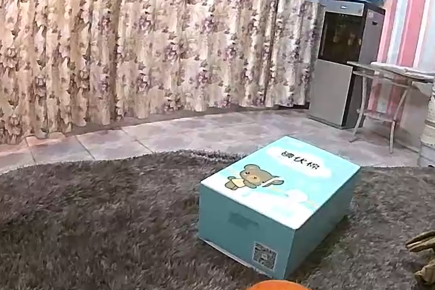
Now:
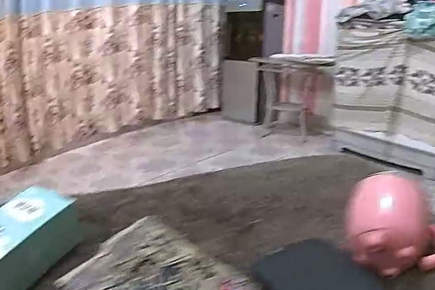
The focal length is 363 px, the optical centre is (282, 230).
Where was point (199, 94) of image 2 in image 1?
[288, 88]
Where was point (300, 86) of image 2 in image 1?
[391, 97]
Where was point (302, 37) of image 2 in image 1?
[398, 49]
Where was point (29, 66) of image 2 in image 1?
[124, 29]
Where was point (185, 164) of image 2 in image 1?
hidden
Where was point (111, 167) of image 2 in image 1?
[198, 145]
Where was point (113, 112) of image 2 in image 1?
[202, 91]
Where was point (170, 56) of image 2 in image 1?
[266, 45]
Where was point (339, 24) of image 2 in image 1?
out of view
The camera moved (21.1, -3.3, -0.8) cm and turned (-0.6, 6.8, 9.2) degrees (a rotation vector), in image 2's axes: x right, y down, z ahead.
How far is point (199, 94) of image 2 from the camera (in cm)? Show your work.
Same point in image 1: (288, 88)
Lens distortion: too large to triangulate
Estimated depth: about 275.1 cm
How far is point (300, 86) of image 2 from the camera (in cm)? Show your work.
Same point in image 1: (391, 97)
Lens distortion: too large to triangulate
Estimated depth: about 253.6 cm
